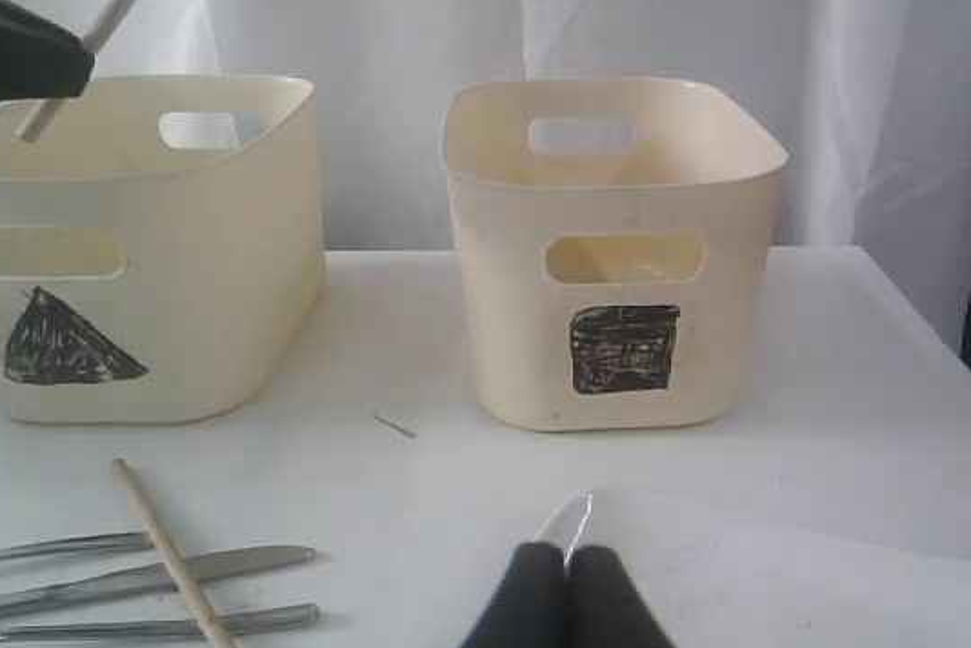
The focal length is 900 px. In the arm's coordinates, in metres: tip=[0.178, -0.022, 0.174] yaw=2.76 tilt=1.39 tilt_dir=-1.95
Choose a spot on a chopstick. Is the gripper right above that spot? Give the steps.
Chopstick: at (219, 637)
Going straight down, the gripper lands: below the image
Gap right in the image ≈ -0.129 m
Gap up in the image ≈ 0.154 m
Image right, in the arm's axes = (cos(yaw), sin(yaw)) = (cos(2.76), sin(2.76)) = (-0.928, 0.372)
Image up, in the arm's axes = (-sin(yaw), cos(yaw)) = (-0.372, -0.928)
Move = gap right · image right + gap up · image up = -0.129 · (-0.928, 0.372) + 0.154 · (-0.372, -0.928) = (0.062, -0.191) m
New position = tip + move = (0.178, -0.022) + (0.062, -0.191) = (0.240, -0.213) m
Length of the move = √(0.062² + (-0.191)²) = 0.201 m
Lined up (within 0.02 m)? 0.201 ≥ 0.02, so no
